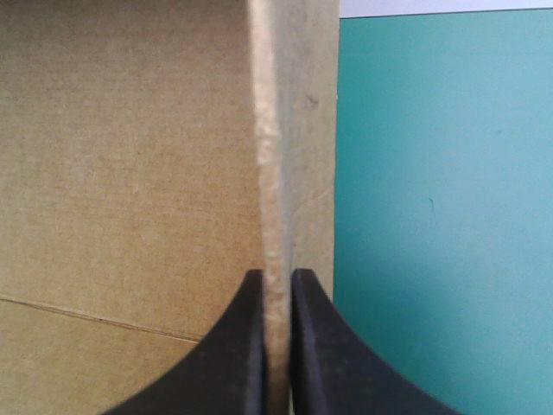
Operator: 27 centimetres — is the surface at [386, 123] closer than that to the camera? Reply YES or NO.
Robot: NO
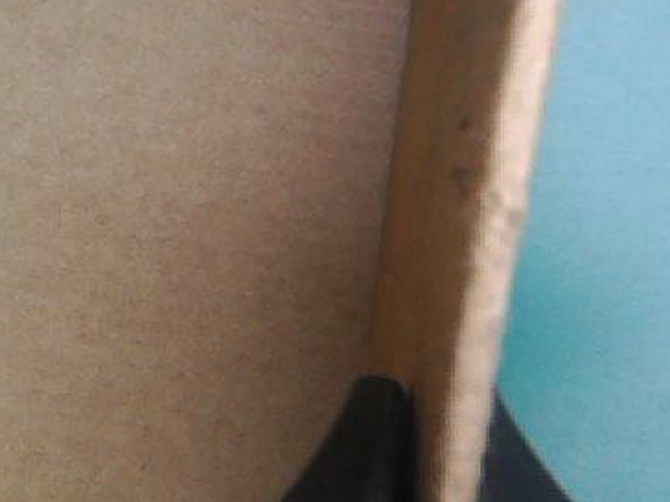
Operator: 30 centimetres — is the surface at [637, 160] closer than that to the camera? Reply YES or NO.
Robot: YES
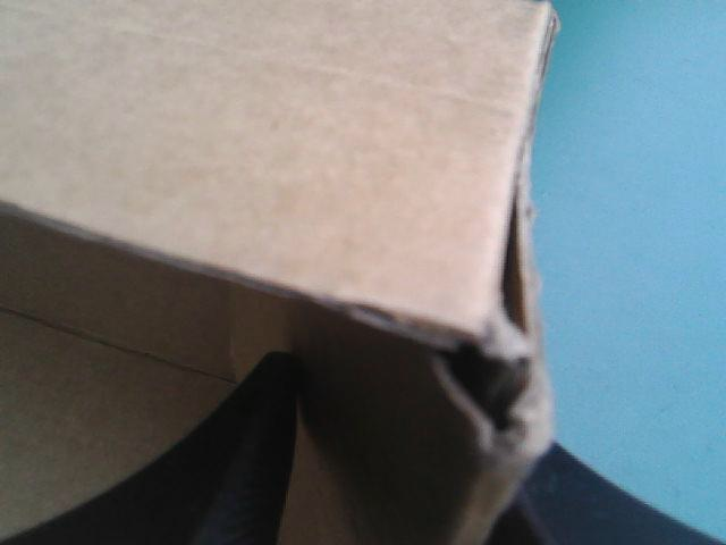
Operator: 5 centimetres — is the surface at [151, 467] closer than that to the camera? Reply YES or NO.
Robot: NO
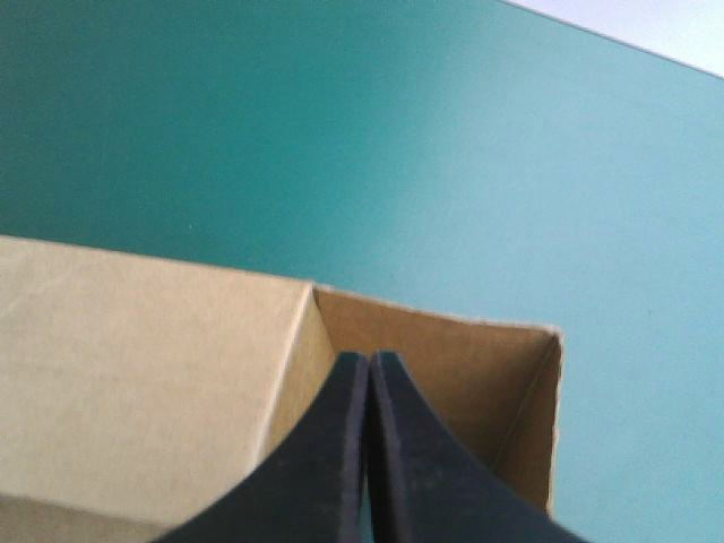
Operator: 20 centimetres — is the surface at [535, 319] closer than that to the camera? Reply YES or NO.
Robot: NO
